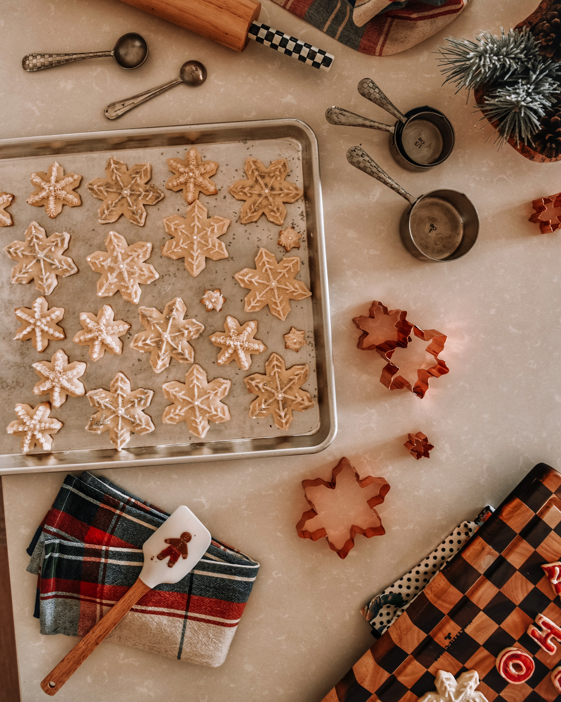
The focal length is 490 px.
How far are the white silicone spatula at (154, 571) and the black and white polka dot cloth at (417, 577) from each other, in cm?
about 25.8 centimeters
Determine whether the black and white polka dot cloth at (417, 577) is positioned at a distance of less than 20 centimeters from the camera. Write 1 for yes and 0 for no.
0
How far off is the spot at pixel (281, 589) from the metal measuring cup at (428, 216), in cm?
about 40.2 centimeters
